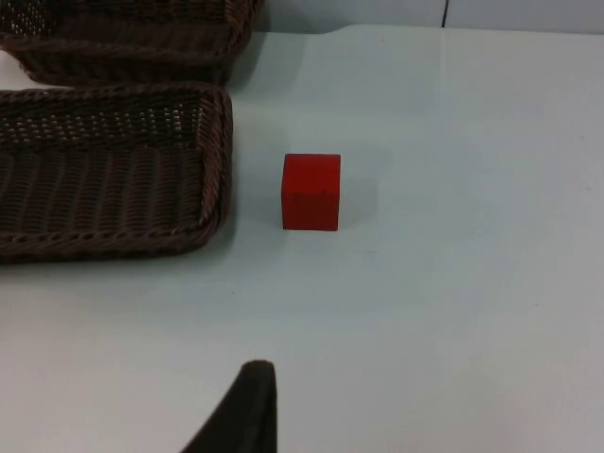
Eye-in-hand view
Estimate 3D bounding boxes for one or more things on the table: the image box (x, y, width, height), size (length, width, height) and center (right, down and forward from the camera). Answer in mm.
1. red cube: [281, 154, 60, 77], [47, 41, 52], [8, -26, 502] mm

